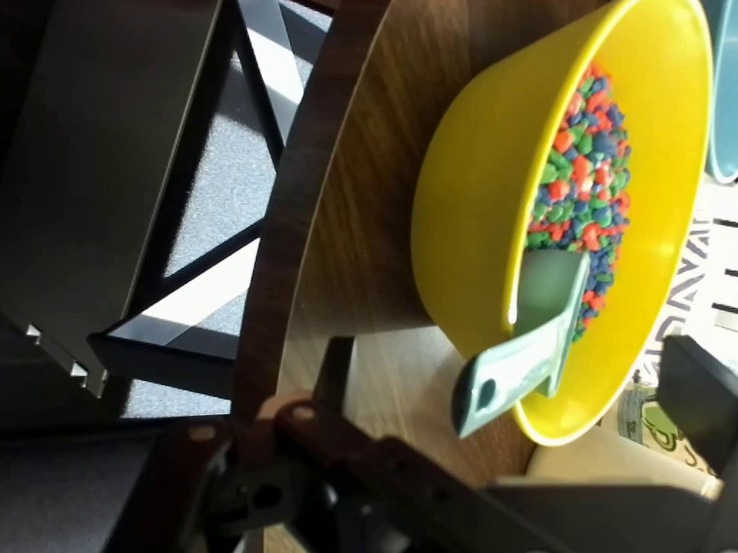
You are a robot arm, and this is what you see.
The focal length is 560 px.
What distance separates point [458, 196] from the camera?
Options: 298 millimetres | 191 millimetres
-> 191 millimetres
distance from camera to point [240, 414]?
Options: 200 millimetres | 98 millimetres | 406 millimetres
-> 200 millimetres
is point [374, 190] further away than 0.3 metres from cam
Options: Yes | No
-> No
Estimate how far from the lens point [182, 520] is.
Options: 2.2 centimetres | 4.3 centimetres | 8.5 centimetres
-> 8.5 centimetres
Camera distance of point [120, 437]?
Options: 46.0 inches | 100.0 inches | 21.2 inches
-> 46.0 inches
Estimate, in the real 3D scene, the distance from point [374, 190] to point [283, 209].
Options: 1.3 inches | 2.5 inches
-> 1.3 inches
